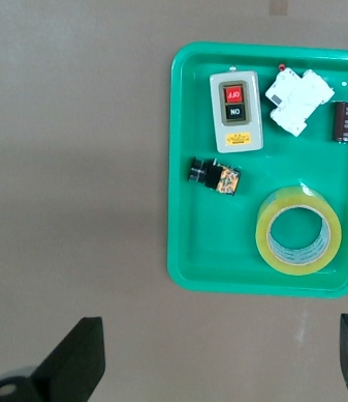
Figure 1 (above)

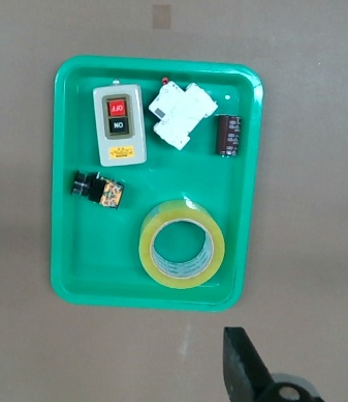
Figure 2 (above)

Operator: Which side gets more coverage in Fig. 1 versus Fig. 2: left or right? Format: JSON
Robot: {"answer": "left"}
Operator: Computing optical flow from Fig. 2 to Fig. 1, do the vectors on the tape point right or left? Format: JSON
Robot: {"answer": "right"}
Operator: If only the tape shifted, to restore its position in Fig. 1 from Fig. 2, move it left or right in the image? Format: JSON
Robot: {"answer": "right"}
